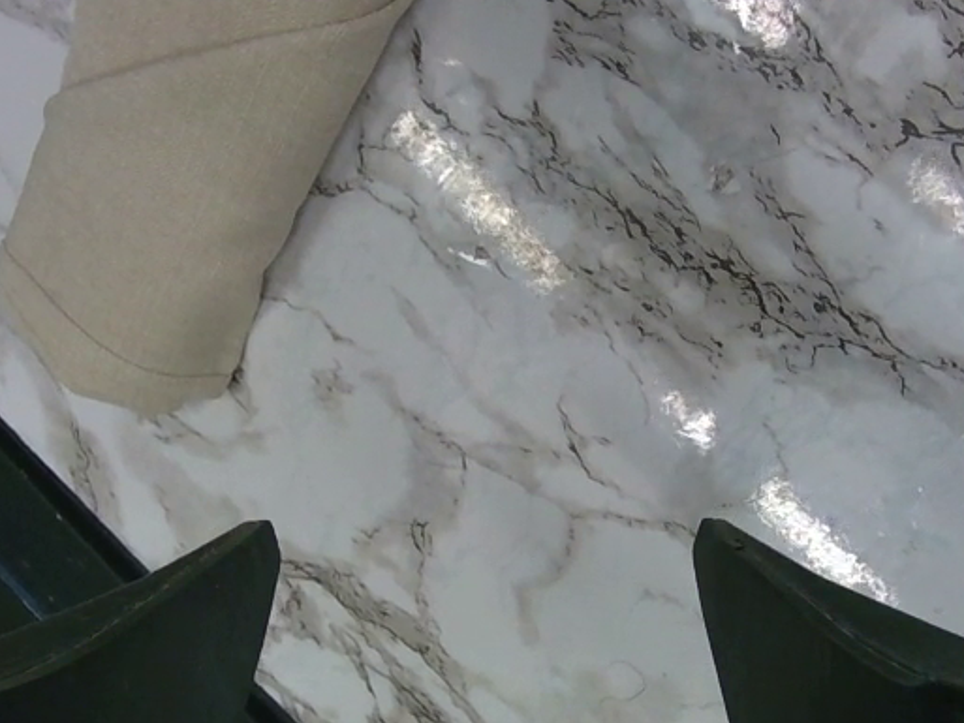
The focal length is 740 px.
Operator: Sideways distance, fingertips to the cloth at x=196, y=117? (Unit: cm) A rough figure will do. Spell it out.
Robot: left by eight centimetres
